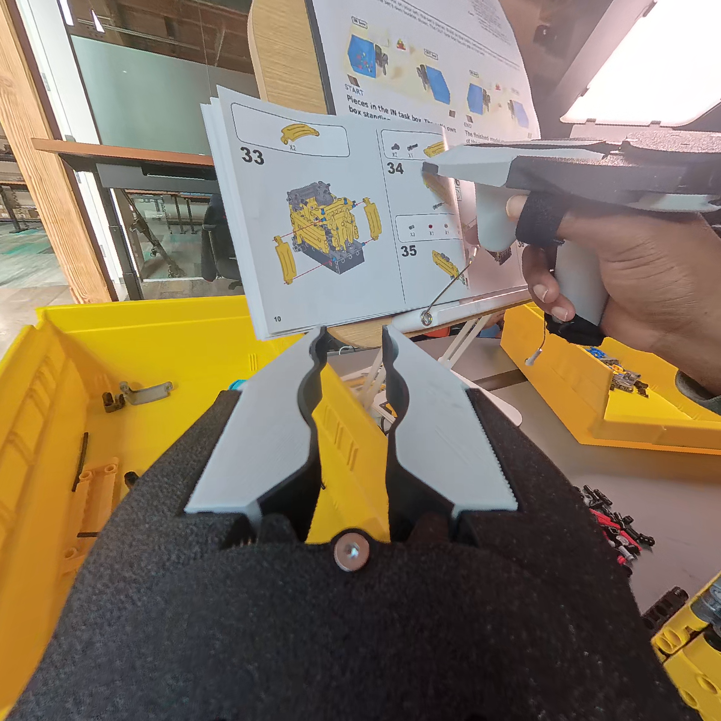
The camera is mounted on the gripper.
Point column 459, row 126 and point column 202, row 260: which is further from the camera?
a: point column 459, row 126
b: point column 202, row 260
b
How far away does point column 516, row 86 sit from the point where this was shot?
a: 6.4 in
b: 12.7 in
b
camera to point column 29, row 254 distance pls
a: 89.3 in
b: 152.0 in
b
